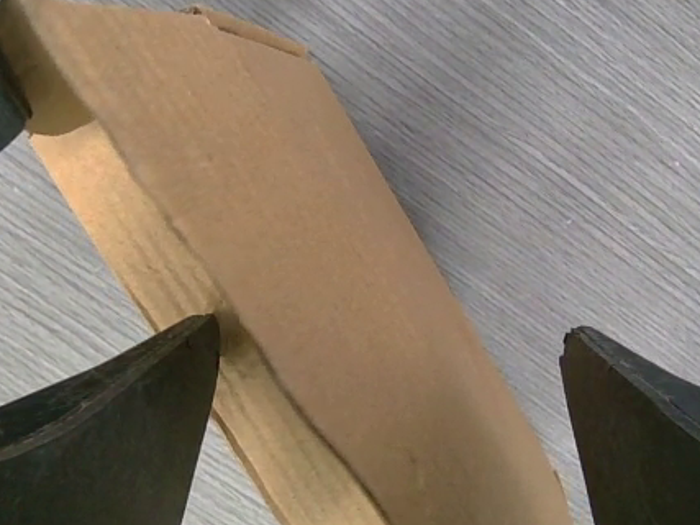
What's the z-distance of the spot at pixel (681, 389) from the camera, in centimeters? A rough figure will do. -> ~10 cm.
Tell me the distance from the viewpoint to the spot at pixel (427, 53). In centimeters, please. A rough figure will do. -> ~24 cm.
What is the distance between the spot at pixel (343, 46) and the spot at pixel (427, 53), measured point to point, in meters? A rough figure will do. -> ~0.03 m.
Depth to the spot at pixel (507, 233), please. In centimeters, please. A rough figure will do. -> ~24 cm.
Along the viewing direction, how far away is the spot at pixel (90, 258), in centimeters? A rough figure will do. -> ~24 cm.
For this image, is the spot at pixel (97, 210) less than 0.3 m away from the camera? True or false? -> True.
